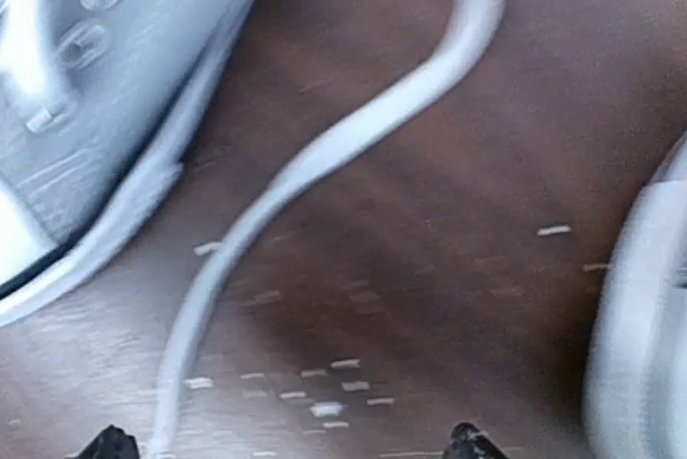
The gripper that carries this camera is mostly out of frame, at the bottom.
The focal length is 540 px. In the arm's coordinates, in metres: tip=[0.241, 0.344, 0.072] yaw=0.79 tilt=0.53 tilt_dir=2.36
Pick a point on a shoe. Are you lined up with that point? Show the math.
Shoe: at (679, 387)
Going straight down, the gripper lands at: (289, 374)
Error right in the picture ~ 0.109 m
Error up in the picture ~ -0.006 m
Picture right, in the arm's axes = (cos(yaw), sin(yaw)) = (cos(0.79), sin(0.79)) = (0.704, 0.710)
Picture up, in the arm's axes = (-sin(yaw), cos(yaw)) = (-0.710, 0.704)
Move = error right * picture right + error up * picture up = 0.109 * (0.704, 0.710) + (-0.006) * (-0.710, 0.704) = (0.081, 0.073) m
Goal = tip + move = (0.241, 0.344) + (0.081, 0.073) = (0.322, 0.417) m
Length of the move = sqrt(0.081**2 + 0.073**2) = 0.109 m
Lined up (within 0.02 m)? 0.109 >= 0.02, so no
